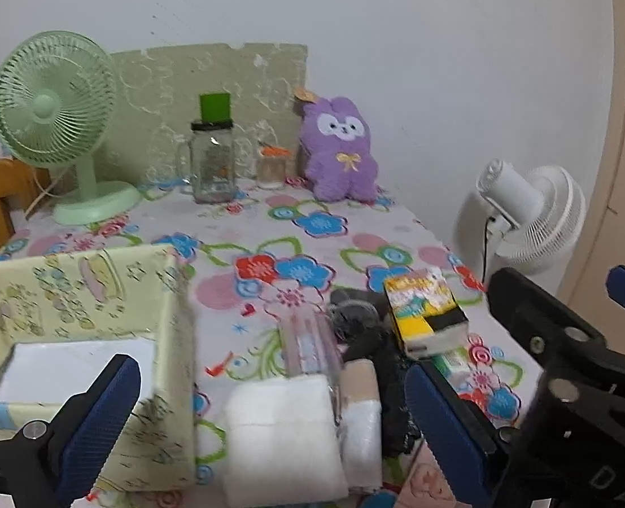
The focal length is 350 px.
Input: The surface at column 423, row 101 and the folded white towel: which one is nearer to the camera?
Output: The folded white towel.
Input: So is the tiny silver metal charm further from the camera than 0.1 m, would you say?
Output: I don't see the tiny silver metal charm anywhere in the frame.
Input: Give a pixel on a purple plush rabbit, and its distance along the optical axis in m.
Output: column 340, row 150, 0.60 m
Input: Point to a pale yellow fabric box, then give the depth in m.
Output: column 52, row 319, 0.23 m
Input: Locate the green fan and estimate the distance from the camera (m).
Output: column 57, row 133, 0.37 m
